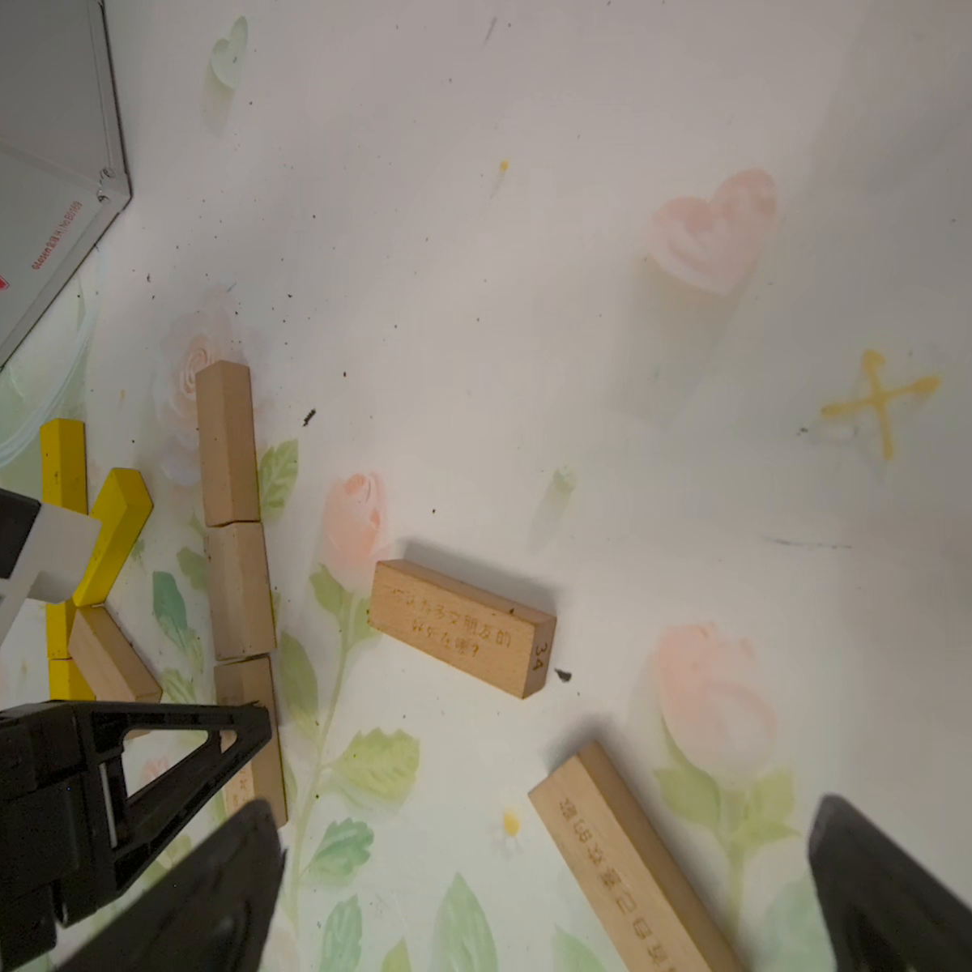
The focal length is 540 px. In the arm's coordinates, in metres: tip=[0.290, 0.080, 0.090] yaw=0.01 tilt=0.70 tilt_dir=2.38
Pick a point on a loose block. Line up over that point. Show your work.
Loose block: pixel (628, 866)
Going straight down, the gripper lands at: (687, 687)
Error right in the picture ≈ -0.012 m
Error up in the picture ≈ -0.047 m
Picture right, in the arm's axes = (cos(yaw), sin(yaw)) = (cos(0.01), sin(0.01)) = (1.000, 0.010)
Picture up, in the arm's axes = (-sin(yaw), cos(yaw)) = (-0.010, 1.000)
Move = error right × picture right + error up × picture up = -0.012 × (1.000, 0.010) + (-0.047) × (-0.010, 1.000) = (-0.012, -0.047) m
Goal = tip + move = (0.290, 0.080) + (-0.012, -0.047) = (0.278, 0.033) m
Distance to move = √((-0.012)² + (-0.047)²) = 0.049 m
Already lined up (within 0.02 m)? 0.049 ≥ 0.02, so no
